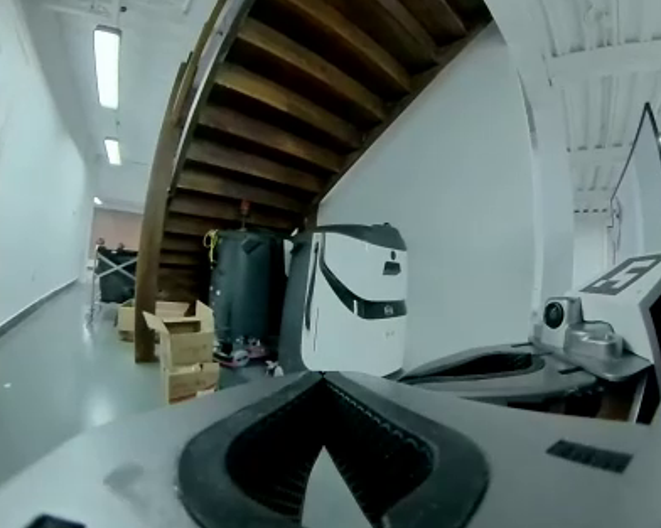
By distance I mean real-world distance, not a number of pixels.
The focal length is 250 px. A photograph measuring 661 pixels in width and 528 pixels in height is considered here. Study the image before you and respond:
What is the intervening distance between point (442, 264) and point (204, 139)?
5.774 feet

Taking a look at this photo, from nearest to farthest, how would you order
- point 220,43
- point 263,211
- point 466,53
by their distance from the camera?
point 220,43
point 466,53
point 263,211

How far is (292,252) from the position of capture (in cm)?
168.0

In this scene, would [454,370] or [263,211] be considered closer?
[454,370]

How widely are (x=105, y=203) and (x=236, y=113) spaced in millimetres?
3550

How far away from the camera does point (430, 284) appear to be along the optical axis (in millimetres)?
1517

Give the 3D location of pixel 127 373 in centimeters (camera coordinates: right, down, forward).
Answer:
(-136.1, 76.8, 136.3)

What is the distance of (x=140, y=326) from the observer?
157.3 cm

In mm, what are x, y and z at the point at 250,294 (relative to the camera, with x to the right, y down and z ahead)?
(-616, 239, 1896)

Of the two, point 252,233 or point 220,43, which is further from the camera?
point 252,233

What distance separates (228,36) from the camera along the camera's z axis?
92.5cm

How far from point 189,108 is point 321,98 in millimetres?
998

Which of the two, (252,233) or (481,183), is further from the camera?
(252,233)

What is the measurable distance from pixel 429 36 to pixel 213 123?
1.53m

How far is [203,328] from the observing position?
1.48 m

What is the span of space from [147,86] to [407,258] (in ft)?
10.29

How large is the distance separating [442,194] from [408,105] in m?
0.76

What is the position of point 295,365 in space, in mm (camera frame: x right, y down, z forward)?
(-202, 610, 1463)

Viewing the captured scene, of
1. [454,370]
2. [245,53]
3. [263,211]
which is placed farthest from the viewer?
[263,211]

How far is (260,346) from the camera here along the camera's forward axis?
1983 mm

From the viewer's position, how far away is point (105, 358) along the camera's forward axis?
1.47 m

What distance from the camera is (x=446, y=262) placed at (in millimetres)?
1451

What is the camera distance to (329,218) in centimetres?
226.6
